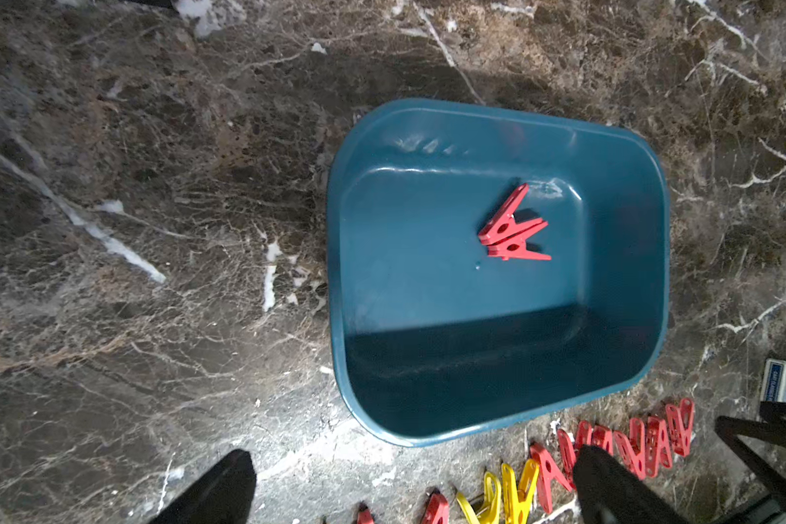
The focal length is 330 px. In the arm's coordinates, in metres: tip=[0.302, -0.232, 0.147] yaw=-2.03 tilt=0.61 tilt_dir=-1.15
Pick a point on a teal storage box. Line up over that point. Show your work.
Teal storage box: pixel (407, 304)
Spot straight below the gripper: (354, 388)
Offset right in the image ≈ 0.054 m
Offset up in the image ≈ 0.029 m
Image right, in the arm's axes = (cos(yaw), sin(yaw)) = (cos(-2.03), sin(-2.03)) = (-0.443, -0.896)
Image up, in the arm's axes = (-sin(yaw), cos(yaw)) = (0.896, -0.443)
Move = offset right * image right + offset up * image up = 0.054 * (-0.443, -0.896) + 0.029 * (0.896, -0.443) = (0.002, -0.061) m
New position = tip + move = (0.302, -0.232) + (0.002, -0.061) = (0.304, -0.293) m
Distance to move = sqrt(0.002^2 + (-0.061)^2) = 0.061 m
Already lined up (within 0.02 m)? 0.061 >= 0.02, so no
